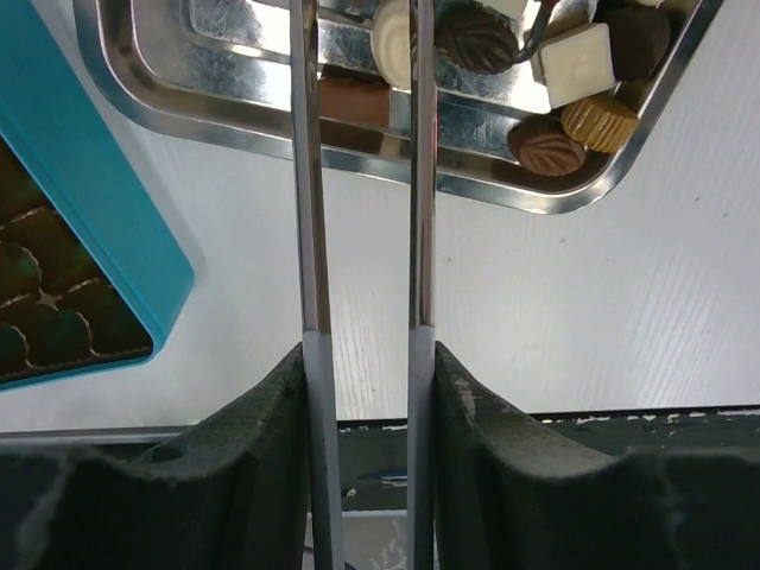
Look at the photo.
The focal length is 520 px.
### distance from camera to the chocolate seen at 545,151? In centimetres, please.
It's about 23.8 centimetres away.

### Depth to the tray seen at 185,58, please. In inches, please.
Estimated at 9.2 inches.

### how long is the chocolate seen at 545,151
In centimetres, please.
It comes to about 3.4 centimetres.

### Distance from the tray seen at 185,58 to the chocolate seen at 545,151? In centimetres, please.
Looks like 17.1 centimetres.

